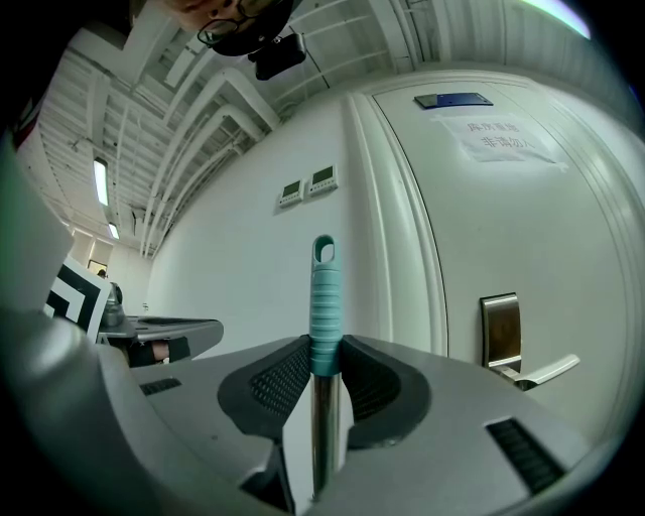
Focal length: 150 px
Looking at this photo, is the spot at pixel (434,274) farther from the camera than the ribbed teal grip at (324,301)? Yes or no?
yes
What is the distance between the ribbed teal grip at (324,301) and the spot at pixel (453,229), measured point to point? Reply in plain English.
Straight-line distance, the ribbed teal grip at (324,301) to the spot at pixel (453,229): 28.0cm.
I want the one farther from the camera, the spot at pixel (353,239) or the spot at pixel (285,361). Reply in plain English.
As for the spot at pixel (353,239) and the spot at pixel (285,361), the farther away is the spot at pixel (353,239).
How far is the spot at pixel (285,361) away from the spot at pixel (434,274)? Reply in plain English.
The straight-line distance between the spot at pixel (285,361) and the spot at pixel (434,274) is 25.5cm.
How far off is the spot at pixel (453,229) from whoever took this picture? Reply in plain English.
Relative to the camera, the spot at pixel (453,229) sits at a depth of 22.6cm.
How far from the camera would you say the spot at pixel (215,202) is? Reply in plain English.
The depth at the spot at pixel (215,202) is 91.3cm.
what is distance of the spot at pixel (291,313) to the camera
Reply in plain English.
The distance between the lens and the spot at pixel (291,313) is 32.5cm.
